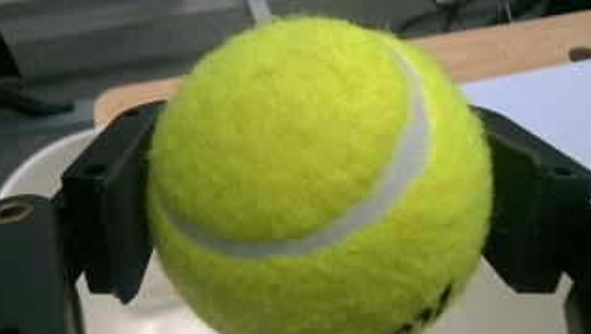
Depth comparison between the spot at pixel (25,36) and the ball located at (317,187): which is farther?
The more distant is the spot at pixel (25,36).
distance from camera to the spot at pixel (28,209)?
Roughly 70 mm from the viewpoint.
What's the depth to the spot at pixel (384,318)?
I'd say 65 mm.
